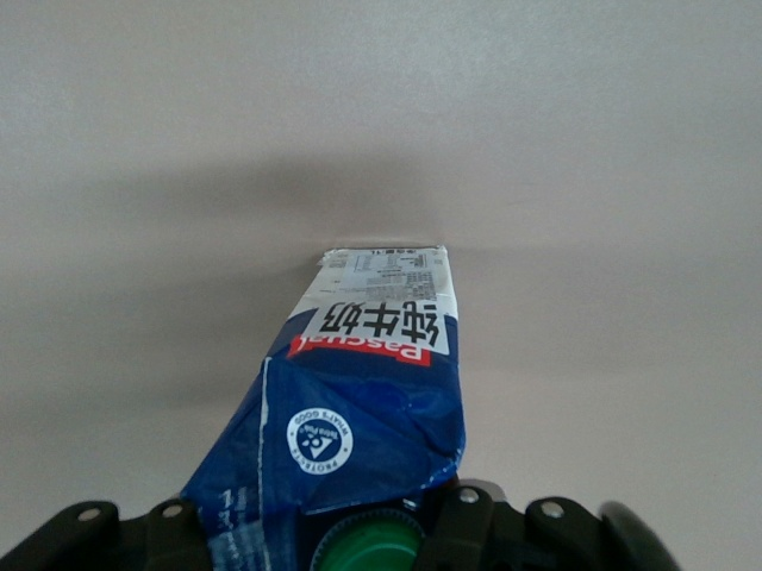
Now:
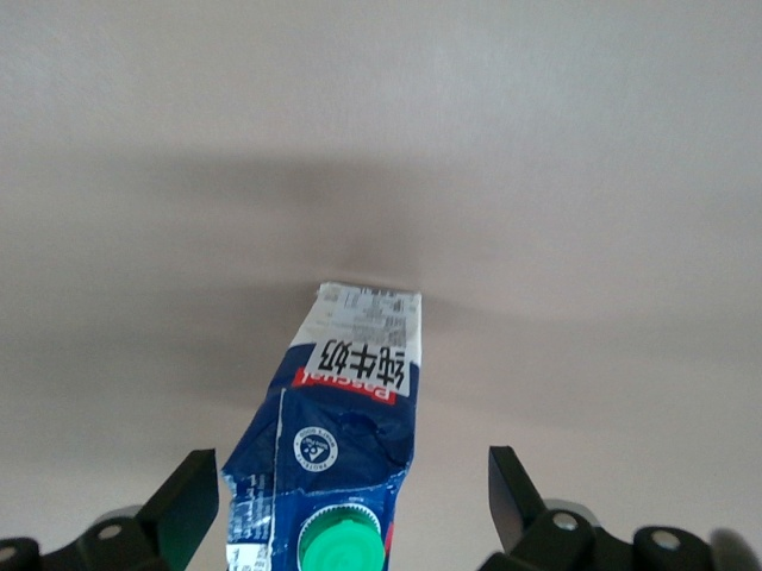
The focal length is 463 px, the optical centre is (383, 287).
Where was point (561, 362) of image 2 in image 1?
[624, 299]
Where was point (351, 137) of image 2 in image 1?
[330, 67]
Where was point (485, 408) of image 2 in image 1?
[542, 370]
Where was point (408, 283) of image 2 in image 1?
[429, 239]
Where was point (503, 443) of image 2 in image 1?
[568, 406]
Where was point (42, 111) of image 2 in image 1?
out of view
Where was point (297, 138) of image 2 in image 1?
[264, 81]
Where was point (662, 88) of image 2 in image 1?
out of view
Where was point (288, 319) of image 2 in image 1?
[295, 305]
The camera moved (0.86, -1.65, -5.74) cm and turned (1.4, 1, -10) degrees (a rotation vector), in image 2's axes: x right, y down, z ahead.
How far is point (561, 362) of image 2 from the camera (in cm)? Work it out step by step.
Same point in image 1: (624, 299)
Lens distortion: small
With the camera's turn undone = (624, 299) rotated by (-1.4, -1, 10) degrees = (608, 351)
Disparity in x = 608 − 561 = 47 px
Pixels from centre = 608 − 383 = 225 px
Depth = (focal length × move right − pixels from centre × move ahead) / disparity = (463 × 0.86 − 225 × (-5.74)) / 47 = (398.18 − (-1291.5)) / 47 = 1689.68 / 47 = 36.0 cm
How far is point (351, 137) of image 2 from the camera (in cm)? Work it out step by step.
Same point in image 1: (330, 67)
Lens distortion: small
With the camera's turn undone = (330, 67) rotated by (-1.4, -1, 10) degrees = (360, 74)
Disparity in y = 74 − 137 = -63 px
Pixels from centre = 74 − 287 = -213 px
Depth = (focal length × move down − pixels from centre × move ahead) / disparity = (463 × (-1.65) − (-213) × (-5.74)) / (-63) = (-763.95 − 1222.62) / (-63) = -1986.57 / (-63) = 31.5 cm
